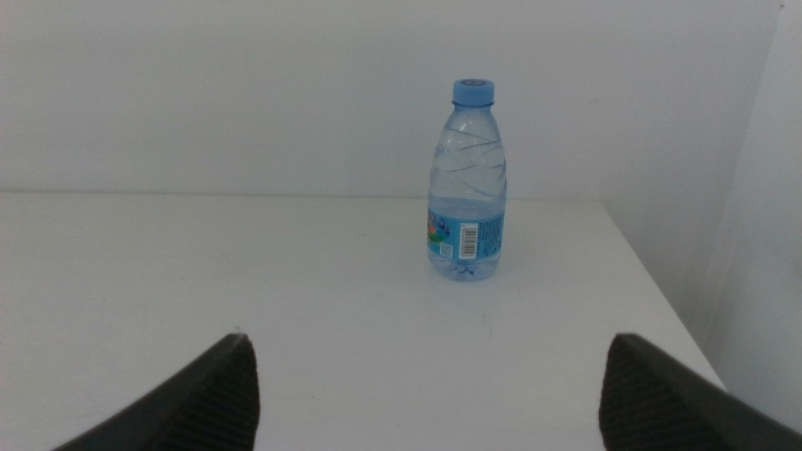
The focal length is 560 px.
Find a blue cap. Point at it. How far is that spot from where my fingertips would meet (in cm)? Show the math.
Where the fingertips would meet: pixel (427, 381), depth: about 11.9 cm
Blue cap: pixel (474, 89), depth: about 42.4 cm
Forward = object depth - fingertip depth = 42.4 - 11.9 = 30.5 cm
Right of the fingertips: about 5.4 cm
Down from the fingertips: about -13.6 cm
Distance = sqrt(forward^2 + right^2 + down^2) = sqrt(30.5^2 + 5.4^2 + (-13.6)^2) = 33.8 cm
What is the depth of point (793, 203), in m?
0.520
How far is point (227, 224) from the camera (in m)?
0.582
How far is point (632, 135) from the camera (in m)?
0.607
